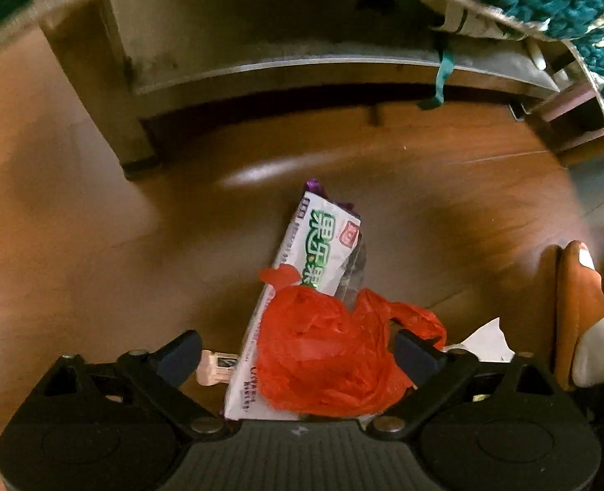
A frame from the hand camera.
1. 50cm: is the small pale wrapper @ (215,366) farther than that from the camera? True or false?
false
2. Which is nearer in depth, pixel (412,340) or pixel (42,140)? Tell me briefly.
Pixel (412,340) is nearer.
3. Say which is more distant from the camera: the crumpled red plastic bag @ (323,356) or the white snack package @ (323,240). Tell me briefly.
The farther one is the white snack package.
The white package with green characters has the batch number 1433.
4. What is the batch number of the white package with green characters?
Batch number 1433
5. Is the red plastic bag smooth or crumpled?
Crumpled
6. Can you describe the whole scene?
A black gripper reaches down toward litter on a brown wood-look floor, including a red plastic bag, a white package with green characters and some small scraps. A piece of furniture with a metallic-looking lower edge stands at the top, with teal textured material at the upper right. Part of an orange-brown shoe or slipper shows at the right edge.
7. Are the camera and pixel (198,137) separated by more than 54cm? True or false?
false
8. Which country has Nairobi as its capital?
Nairobi is the capital of Kenya.
